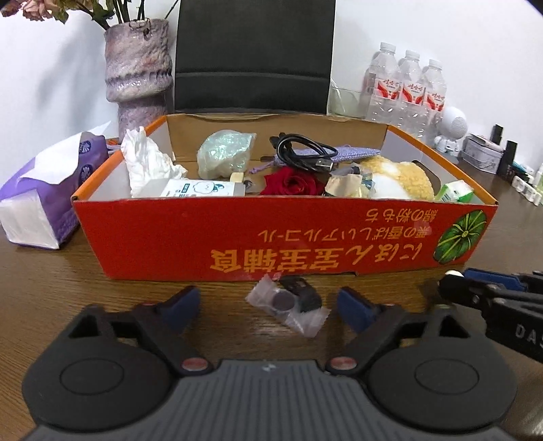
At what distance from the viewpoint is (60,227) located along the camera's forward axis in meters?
0.18

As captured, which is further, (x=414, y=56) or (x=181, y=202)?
(x=414, y=56)

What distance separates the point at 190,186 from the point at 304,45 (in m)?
0.31

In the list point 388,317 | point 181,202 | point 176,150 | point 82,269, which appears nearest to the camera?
point 388,317

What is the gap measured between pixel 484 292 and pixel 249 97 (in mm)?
403

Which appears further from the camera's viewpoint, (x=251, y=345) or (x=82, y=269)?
(x=82, y=269)

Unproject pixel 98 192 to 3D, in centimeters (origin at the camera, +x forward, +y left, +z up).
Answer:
(14.9, 12.1, 2.6)

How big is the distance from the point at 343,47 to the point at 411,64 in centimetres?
15.0

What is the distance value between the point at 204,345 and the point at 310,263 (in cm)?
8.6

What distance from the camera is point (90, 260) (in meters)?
0.18

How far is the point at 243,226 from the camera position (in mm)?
140

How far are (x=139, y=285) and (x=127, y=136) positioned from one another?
12.4 cm

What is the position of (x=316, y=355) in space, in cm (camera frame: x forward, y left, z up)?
(13.3, -2.7, -7.4)

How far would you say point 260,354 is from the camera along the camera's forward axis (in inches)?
5.22

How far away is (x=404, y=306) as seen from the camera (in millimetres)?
160

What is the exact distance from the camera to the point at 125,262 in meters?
0.15

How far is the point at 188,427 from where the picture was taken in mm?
37

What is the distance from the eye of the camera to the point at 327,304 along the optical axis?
0.16 m

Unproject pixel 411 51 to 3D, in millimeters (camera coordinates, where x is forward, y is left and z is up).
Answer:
(373, -296, 373)

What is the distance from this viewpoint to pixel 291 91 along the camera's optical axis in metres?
0.37

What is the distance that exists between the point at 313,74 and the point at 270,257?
1.098 feet

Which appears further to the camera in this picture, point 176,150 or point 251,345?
point 176,150

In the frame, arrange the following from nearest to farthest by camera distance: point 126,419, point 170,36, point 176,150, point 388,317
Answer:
1. point 126,419
2. point 388,317
3. point 176,150
4. point 170,36
